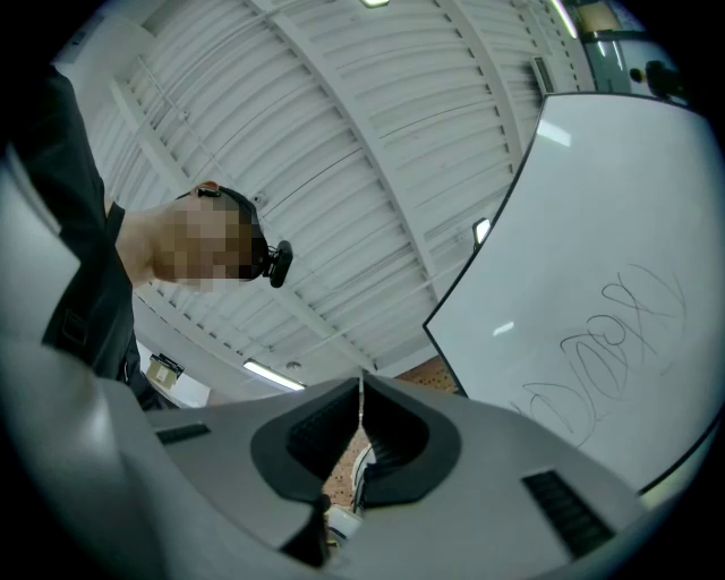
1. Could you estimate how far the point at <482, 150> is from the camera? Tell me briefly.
1.36 m.
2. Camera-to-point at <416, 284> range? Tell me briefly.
I'd estimate 2.24 m.
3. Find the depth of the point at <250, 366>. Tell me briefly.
Its depth is about 1.91 m.
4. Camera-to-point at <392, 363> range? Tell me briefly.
It's 2.86 m away.
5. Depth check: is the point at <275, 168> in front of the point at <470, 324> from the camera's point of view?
No.
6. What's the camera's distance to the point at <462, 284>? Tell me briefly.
The depth is 0.61 m.
